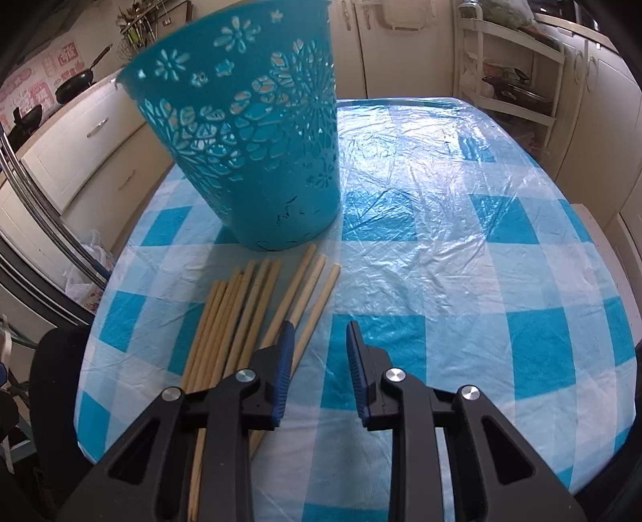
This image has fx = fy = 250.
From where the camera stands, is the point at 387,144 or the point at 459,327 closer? the point at 459,327
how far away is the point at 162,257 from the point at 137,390 approx. 5.0 inches
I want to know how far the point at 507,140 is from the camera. approx. 8.6 inches
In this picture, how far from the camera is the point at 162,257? approx. 8.0 inches
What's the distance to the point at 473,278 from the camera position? approx. 5.5 inches
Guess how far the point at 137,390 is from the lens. approx. 5.1 inches
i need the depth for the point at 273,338 approx. 5.5 inches
